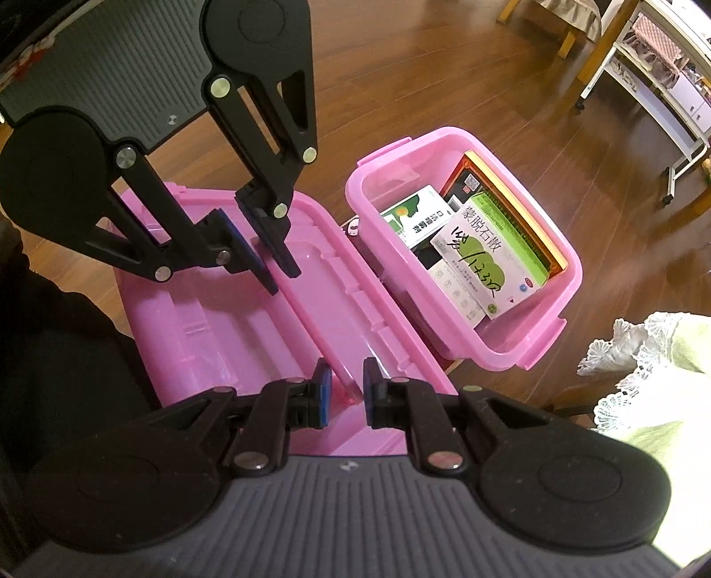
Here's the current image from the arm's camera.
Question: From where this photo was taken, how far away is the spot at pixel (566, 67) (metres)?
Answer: 1.160 metres

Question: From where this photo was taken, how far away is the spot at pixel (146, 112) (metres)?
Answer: 0.087 metres

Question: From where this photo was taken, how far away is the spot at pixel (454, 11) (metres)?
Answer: 1.213 metres

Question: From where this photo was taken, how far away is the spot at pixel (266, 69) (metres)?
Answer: 0.104 metres

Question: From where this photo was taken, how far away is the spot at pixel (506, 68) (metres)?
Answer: 1.020 metres

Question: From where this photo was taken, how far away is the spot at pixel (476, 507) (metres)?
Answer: 0.042 metres

